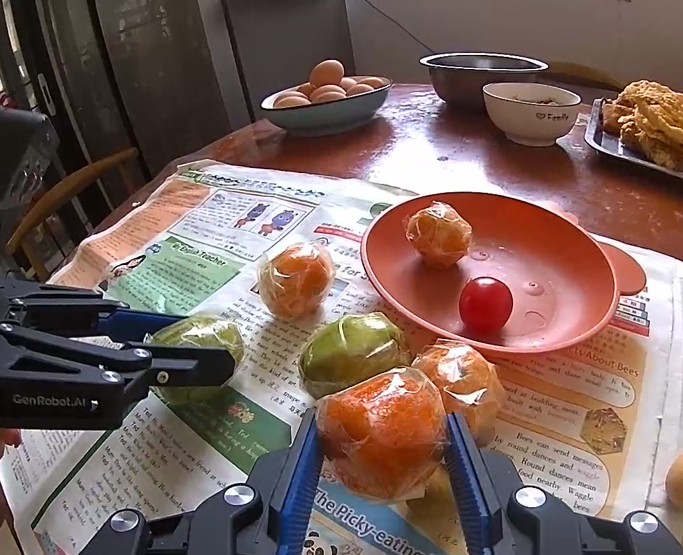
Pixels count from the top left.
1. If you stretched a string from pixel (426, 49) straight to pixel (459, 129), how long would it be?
roughly 89.9 cm
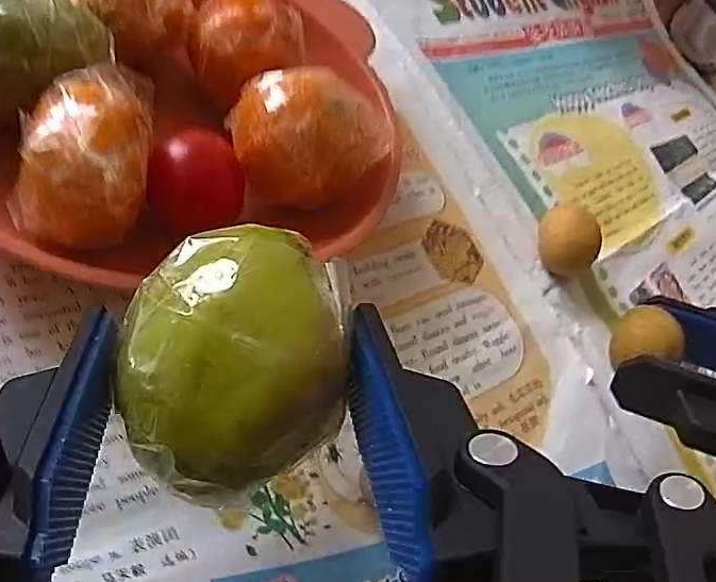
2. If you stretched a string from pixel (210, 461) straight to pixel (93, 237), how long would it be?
roughly 7.7 cm
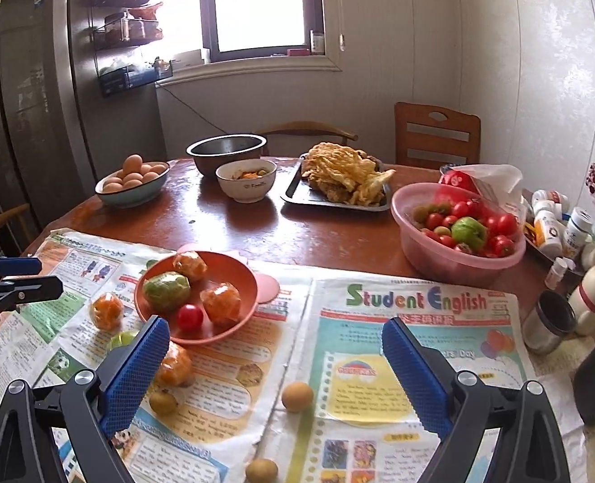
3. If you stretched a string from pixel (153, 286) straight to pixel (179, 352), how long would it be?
roughly 8.9 cm
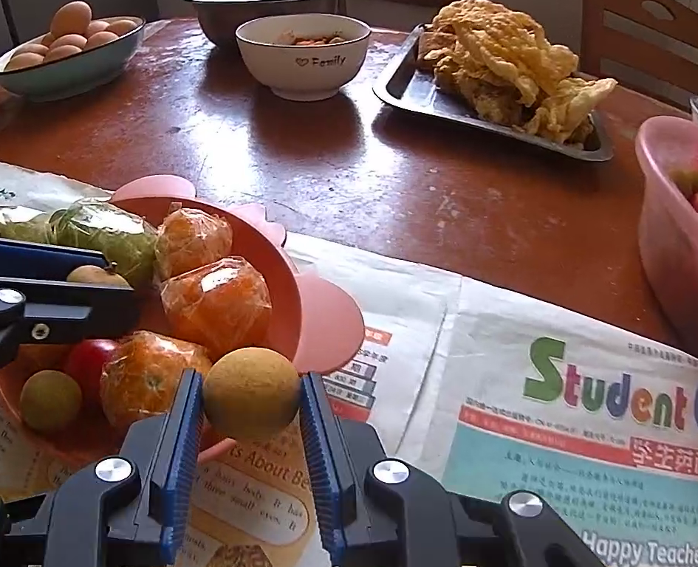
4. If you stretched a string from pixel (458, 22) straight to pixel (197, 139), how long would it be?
roughly 24.5 cm
